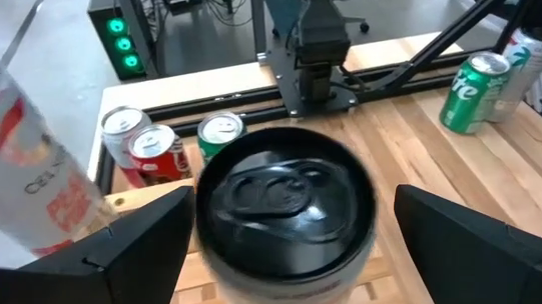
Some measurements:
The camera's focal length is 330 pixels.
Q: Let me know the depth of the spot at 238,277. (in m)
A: 0.11 meters
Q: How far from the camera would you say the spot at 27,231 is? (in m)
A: 0.19 meters
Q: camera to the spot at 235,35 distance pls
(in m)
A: 2.19 meters
